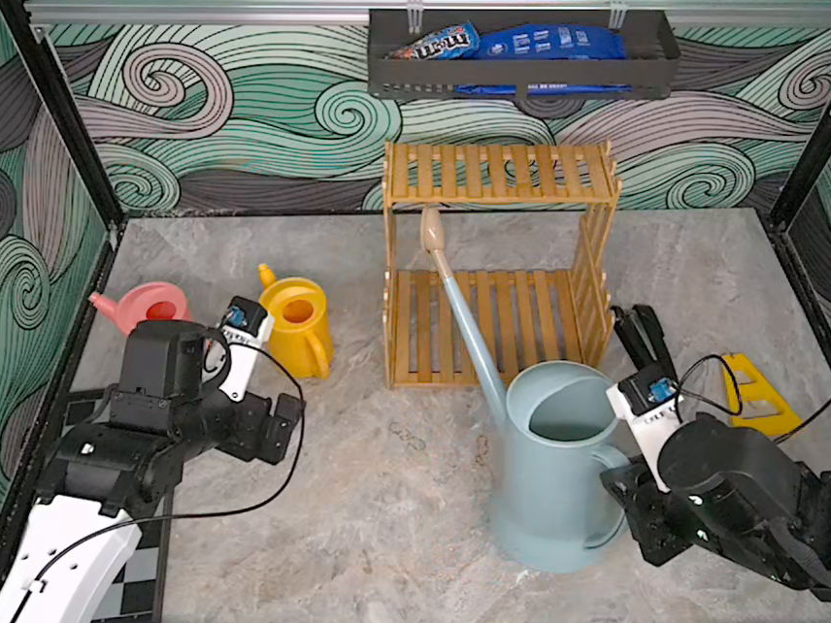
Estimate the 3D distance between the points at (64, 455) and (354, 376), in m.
0.549
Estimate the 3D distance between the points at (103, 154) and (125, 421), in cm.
76.1
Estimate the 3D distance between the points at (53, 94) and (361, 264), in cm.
53.2
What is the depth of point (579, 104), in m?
1.115
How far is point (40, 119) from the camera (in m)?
1.060
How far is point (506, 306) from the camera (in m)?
1.094
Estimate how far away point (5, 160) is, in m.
0.965
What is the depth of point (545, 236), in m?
1.217
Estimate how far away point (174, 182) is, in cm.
123.3
